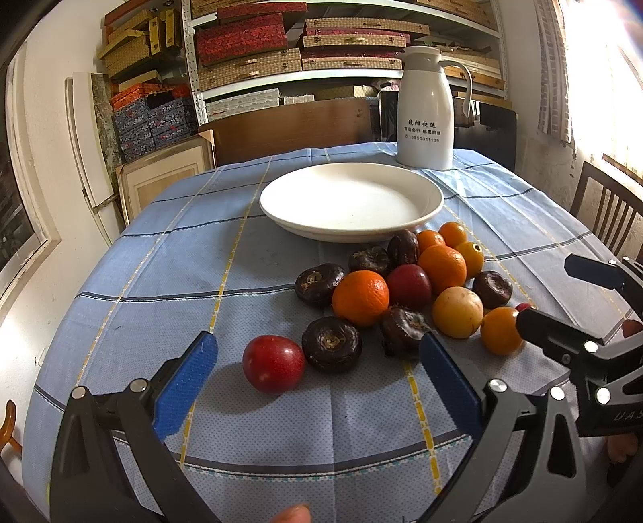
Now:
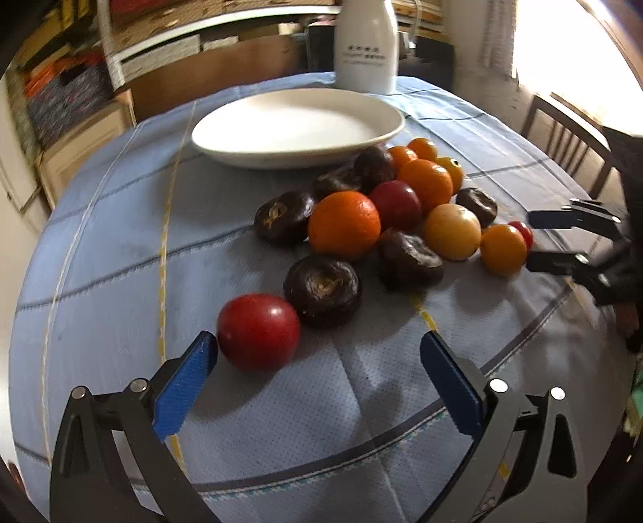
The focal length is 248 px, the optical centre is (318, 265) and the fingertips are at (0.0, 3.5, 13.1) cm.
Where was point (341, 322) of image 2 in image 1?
[340, 371]
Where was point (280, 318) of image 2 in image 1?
[289, 356]
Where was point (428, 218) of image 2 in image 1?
[437, 298]
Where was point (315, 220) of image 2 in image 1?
[337, 291]
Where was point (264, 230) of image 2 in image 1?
[301, 291]
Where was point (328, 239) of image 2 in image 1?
[344, 307]
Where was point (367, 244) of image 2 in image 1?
[373, 315]
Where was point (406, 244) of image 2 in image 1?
[401, 319]
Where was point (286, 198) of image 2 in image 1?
[322, 269]
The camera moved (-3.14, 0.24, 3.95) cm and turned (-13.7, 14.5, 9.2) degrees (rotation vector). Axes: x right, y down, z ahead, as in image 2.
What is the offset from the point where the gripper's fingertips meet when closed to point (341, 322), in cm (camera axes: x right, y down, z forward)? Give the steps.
In image 1: (340, 371)
Lens distortion: small
Without the rotation = (340, 371) rotated by (13.7, -14.5, -9.2) degrees = (289, 307)
Parallax in x = 289 - 341 = -52 px
Pixels from centre = 289 - 318 = -29 px
Depth = (focal length * move right - pixels from centre * move ahead) / parallax = (248 * (-3.14) - (-29) * 3.95) / (-52) = (-778.72 - (-114.55)) / (-52) = -664.17 / (-52) = 12.8 cm
Right of the camera ~ 1.2 cm
Down from the camera ~ 3.1 cm
Offset = (right, down, depth) - fingertips = (1.2, 3.1, 12.8) - (0.0, 3.5, 13.1) = (1.2, -0.4, -0.3) cm
If I closed now, would that point be between the fingertips? yes
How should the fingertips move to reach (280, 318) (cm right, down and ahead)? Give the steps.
In image 1: (289, 356)
Lens distortion: small
Without the rotation = (289, 356) rotated by (13.7, -14.5, -9.2) degrees = (236, 305)
Parallax in x = 236 - 280 = -44 px
Pixels from centre = 236 - 318 = -82 px
Depth = (focal length * move right - pixels from centre * move ahead) / parallax = (248 * (-3.14) - (-82) * 3.95) / (-44) = (-778.72 - (-323.9)) / (-44) = -454.82 / (-44) = 10.3 cm
Right of the camera = (x - centre x) * depth / focal length = (280 - 318) * 10.3 / 248 = -1.6 cm
Down from the camera = (y - centre y) * depth / focal length = (318 - 265) * 10.3 / 248 = 2.2 cm
Offset = (right, down, depth) - fingertips = (-1.6, 2.2, 10.3) - (0.0, 3.5, 13.1) = (-1.6, -1.3, -2.8) cm
If I closed now, would that point be between the fingertips? no
